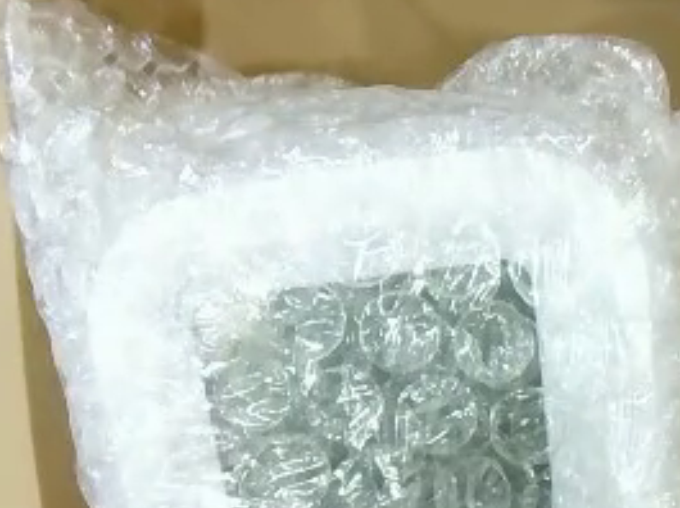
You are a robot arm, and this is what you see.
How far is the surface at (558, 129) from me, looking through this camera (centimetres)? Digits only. 9.9
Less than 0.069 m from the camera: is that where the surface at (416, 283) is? No.
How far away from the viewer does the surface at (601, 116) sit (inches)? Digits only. 4.1
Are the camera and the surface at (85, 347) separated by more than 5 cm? Yes.
